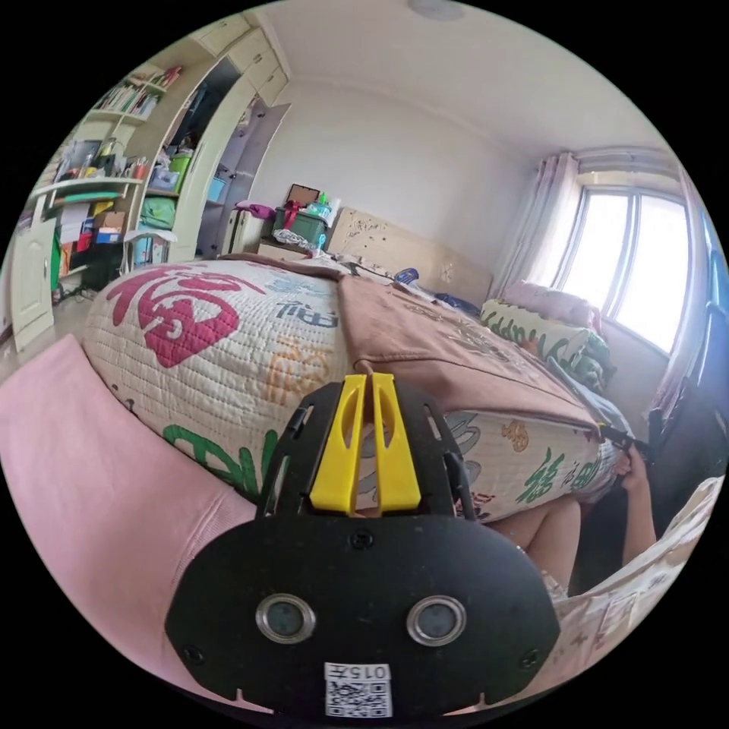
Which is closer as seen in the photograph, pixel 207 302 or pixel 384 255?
pixel 207 302

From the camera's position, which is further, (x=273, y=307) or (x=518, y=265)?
(x=518, y=265)

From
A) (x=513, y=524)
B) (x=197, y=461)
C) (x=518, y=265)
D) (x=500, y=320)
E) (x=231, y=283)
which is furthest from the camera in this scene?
(x=518, y=265)

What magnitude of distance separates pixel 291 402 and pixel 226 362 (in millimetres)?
95

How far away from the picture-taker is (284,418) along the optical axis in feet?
0.77

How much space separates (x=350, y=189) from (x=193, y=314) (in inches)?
141.94

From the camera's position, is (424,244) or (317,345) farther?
(424,244)

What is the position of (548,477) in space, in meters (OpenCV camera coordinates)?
(0.400, 0.235, 0.339)

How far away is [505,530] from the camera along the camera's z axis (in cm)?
46.9

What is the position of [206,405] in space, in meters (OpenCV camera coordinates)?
(-0.199, 0.041, 0.210)

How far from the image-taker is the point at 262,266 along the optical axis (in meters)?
0.59

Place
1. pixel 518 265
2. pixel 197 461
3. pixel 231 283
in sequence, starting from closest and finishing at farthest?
pixel 197 461 → pixel 231 283 → pixel 518 265

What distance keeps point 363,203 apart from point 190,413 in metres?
3.63

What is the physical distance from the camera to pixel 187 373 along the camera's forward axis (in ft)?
0.67

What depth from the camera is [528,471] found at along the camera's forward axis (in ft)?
1.04

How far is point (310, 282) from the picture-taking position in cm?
61.2

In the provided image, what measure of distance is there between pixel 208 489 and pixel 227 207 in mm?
4137

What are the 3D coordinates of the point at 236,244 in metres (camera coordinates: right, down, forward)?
(-1.873, -1.780, 2.315)

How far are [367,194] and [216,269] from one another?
3416 millimetres

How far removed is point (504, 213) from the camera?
2656 mm

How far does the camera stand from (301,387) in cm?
24.5

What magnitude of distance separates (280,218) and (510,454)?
11.012 ft

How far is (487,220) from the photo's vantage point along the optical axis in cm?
277.6
